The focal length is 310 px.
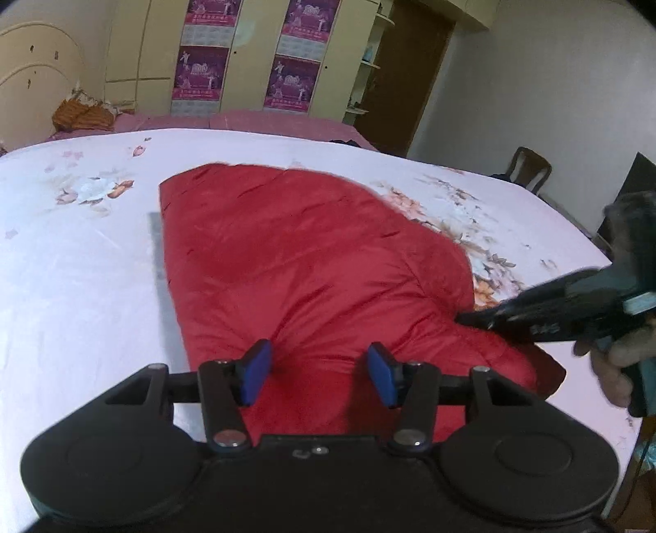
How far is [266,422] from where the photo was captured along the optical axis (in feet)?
0.409

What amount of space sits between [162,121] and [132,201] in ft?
5.205

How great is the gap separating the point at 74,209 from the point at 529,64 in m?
3.225

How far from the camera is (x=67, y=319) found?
17.4cm

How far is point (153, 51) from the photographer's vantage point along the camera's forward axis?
1546 millimetres

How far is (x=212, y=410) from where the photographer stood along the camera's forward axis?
2.74 inches

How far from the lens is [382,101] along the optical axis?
113.60 inches

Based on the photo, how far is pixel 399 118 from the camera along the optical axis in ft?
10.180

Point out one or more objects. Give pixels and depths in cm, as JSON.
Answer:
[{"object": "red jacket", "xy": [311, 263], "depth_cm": 16.4}, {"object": "bed", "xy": [81, 263], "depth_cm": 21.9}]

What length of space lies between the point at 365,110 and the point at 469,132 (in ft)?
3.655

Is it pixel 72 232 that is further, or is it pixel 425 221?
pixel 425 221

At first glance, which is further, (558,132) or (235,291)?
(558,132)

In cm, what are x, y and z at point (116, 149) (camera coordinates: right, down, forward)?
(-34.5, -21.5, 39.8)

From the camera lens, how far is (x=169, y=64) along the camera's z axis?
1.675m

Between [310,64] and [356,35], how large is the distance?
0.491 metres

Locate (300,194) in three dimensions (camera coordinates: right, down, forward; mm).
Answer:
(-14, -56, 203)

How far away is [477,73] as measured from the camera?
235.6cm

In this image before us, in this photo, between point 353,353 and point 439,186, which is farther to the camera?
point 439,186
